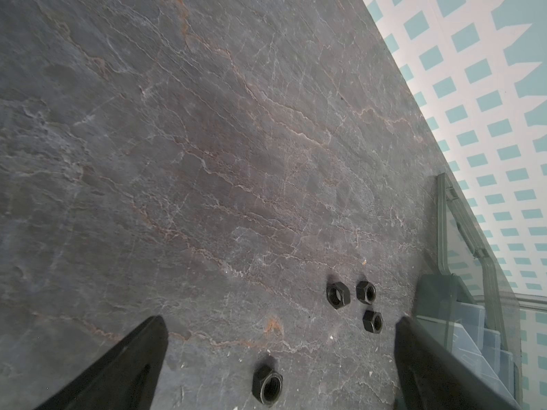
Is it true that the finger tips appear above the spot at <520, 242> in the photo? no
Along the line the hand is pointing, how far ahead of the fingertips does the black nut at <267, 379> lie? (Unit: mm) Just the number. 36
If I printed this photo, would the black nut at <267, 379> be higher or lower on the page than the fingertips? lower
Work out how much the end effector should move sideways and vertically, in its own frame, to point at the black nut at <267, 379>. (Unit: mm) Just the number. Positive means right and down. (-6, 100)
